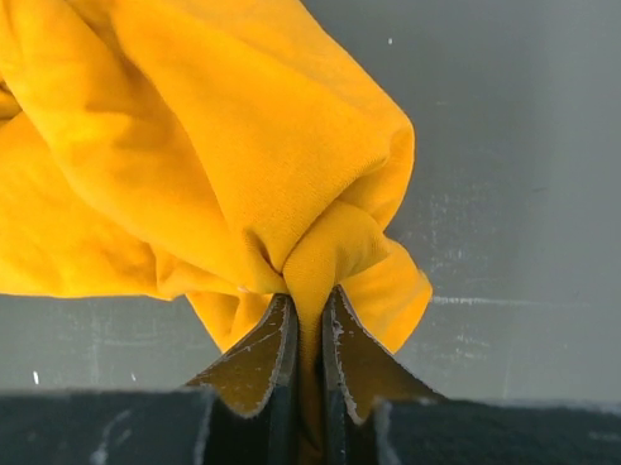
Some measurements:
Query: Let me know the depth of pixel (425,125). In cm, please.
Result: 27.6
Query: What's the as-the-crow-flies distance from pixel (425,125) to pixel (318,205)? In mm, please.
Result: 151
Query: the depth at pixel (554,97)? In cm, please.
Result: 26.9
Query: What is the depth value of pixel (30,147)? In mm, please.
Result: 246
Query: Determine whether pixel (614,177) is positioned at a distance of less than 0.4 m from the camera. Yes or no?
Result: yes
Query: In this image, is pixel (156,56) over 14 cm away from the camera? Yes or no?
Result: yes
